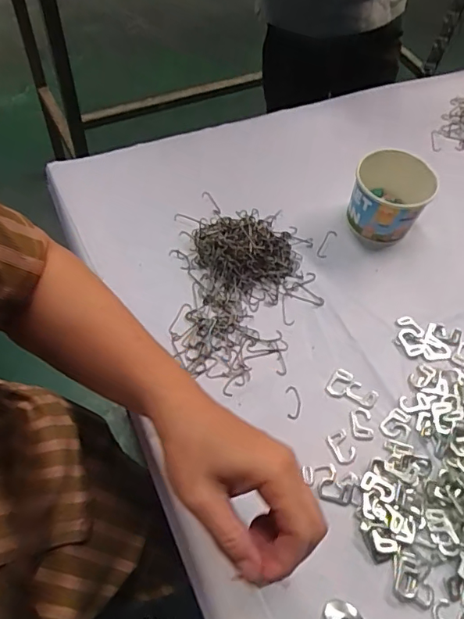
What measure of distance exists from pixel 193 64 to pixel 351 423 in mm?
2043

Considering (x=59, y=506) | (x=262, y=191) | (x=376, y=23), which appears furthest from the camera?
(x=376, y=23)

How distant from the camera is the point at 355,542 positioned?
0.42m

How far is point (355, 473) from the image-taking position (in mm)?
454

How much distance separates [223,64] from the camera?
205.6 cm

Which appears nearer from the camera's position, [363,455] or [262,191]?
[363,455]

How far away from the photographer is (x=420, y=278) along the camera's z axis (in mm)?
595

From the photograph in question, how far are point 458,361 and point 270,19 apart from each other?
871 millimetres

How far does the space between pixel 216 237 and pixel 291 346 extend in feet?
0.49

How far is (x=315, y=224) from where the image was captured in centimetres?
65.3

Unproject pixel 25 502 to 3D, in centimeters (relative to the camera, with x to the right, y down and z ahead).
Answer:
(-17.3, 16.1, 41.4)

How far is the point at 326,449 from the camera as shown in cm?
46.5

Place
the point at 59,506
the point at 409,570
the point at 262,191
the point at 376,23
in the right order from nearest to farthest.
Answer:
the point at 409,570
the point at 59,506
the point at 262,191
the point at 376,23

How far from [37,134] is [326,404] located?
191.7 cm

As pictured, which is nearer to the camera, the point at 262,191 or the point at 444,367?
the point at 444,367

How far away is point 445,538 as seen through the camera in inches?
16.64

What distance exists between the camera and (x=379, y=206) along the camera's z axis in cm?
55.6

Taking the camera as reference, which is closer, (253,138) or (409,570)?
(409,570)

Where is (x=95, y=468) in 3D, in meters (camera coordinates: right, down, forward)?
(-0.146, 0.170, 0.529)

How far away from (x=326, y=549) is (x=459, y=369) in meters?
0.24

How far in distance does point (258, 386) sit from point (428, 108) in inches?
21.58

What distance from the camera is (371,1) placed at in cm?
98.4

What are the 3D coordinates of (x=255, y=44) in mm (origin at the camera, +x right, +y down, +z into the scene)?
(92, -1054, 1965)
